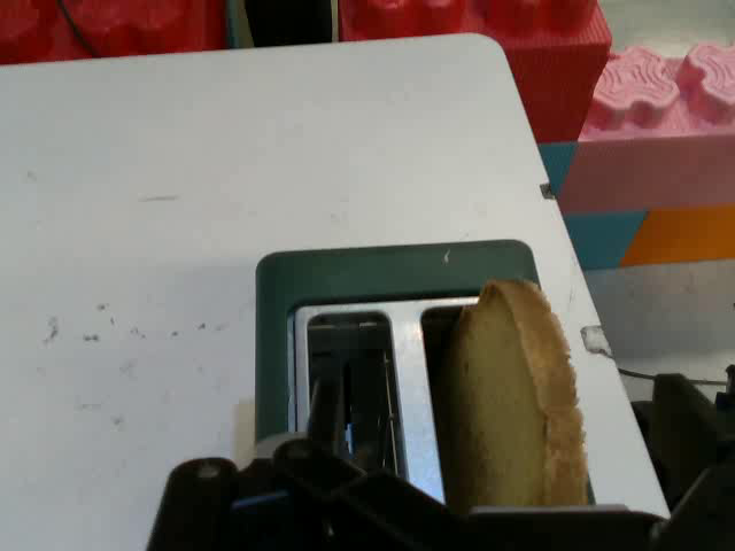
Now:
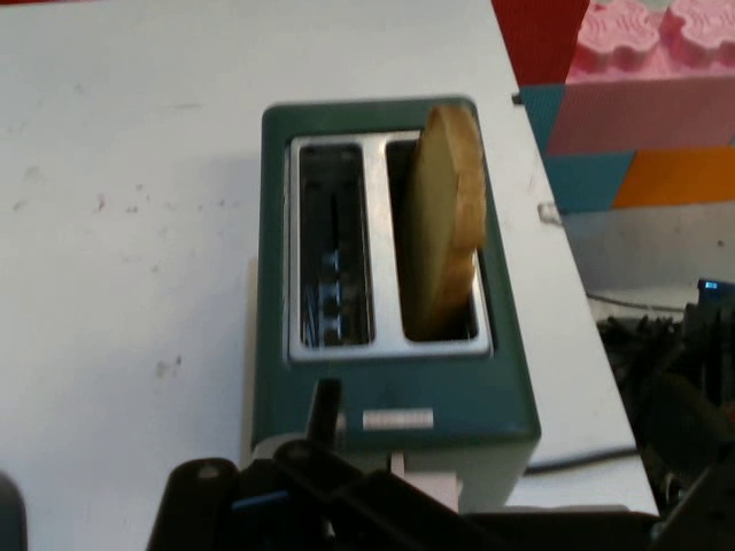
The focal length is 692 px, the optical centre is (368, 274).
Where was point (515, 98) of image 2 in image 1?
[543, 187]
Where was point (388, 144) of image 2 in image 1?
[424, 312]
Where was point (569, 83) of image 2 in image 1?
[581, 141]
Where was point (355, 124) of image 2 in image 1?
[380, 287]
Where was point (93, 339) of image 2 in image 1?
[40, 519]
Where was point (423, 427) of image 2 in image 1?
out of view
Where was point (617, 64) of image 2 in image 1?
[633, 120]
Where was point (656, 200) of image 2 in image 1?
[667, 256]
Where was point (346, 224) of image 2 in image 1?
[362, 391]
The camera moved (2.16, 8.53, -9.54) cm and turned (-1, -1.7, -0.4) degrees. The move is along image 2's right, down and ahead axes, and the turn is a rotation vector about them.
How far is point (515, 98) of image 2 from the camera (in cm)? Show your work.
Same point in image 1: (543, 187)
Lens distortion: small
Without the rotation = (543, 187) rotated by (1, 1.7, 0.4) degrees = (566, 175)
Shift in y = 175 − 98 = 77 px
Pixels from centre = 175 − 274 = -99 px
Depth = (focal length × move down − pixels from centre × move ahead) ÷ shift = (692 × 8.53 − (-99) × (-9.54)) ÷ 77 = (5902.76 − 944.46) ÷ 77 = 4958.3 ÷ 77 = 64.4 cm
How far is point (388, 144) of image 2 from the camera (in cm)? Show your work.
Same point in image 1: (424, 312)
Lens distortion: small
Without the rotation = (424, 312) rotated by (1, 1.7, 0.4) degrees = (444, 300)
Shift in y = 300 − 144 = 156 px
Pixels from centre = 300 − 274 = 26 px
Depth = (focal length × move down − pixels from centre × move ahead) ÷ shift = (692 × 8.53 − 26 × (-9.54)) ÷ 156 = (5902.76 − (-248.04)) ÷ 156 = 6150.8 ÷ 156 = 39.4 cm
